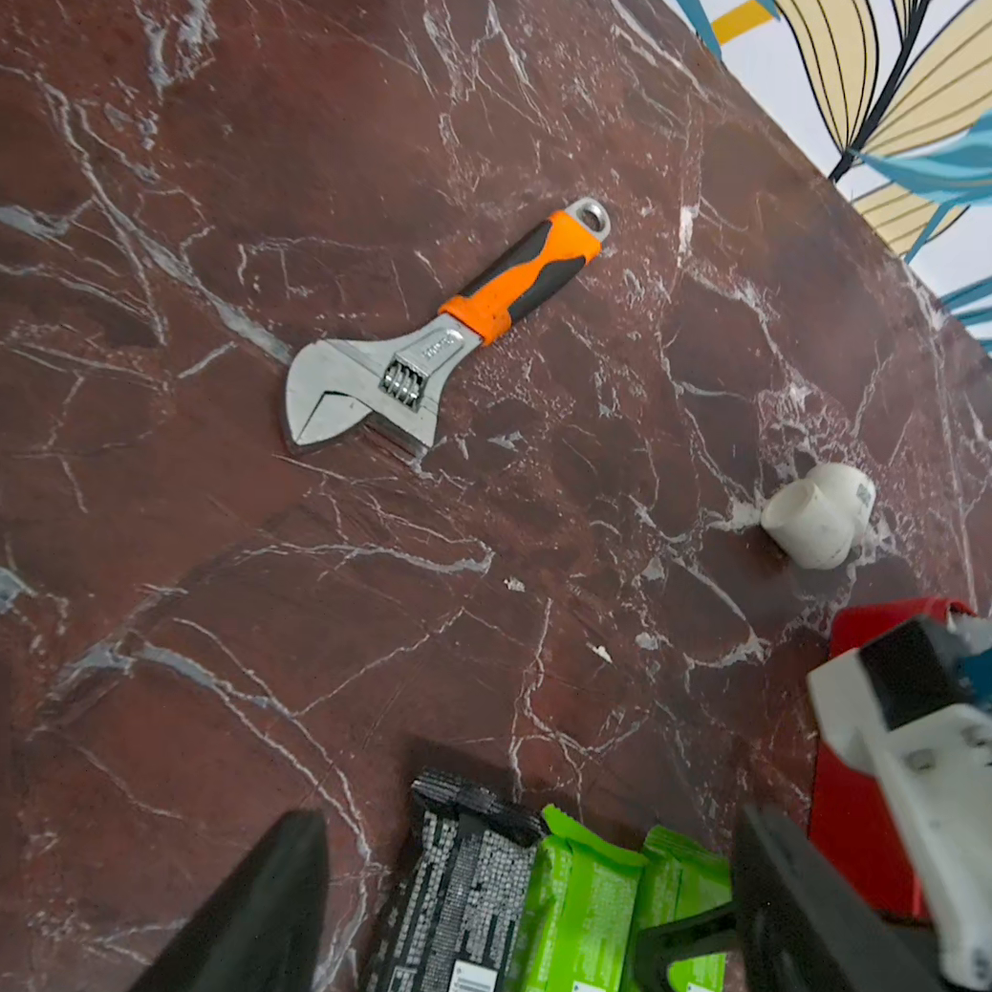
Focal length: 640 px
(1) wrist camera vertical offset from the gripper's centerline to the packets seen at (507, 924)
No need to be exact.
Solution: down: 0.13 m
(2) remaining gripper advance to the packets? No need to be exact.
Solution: 0.06 m
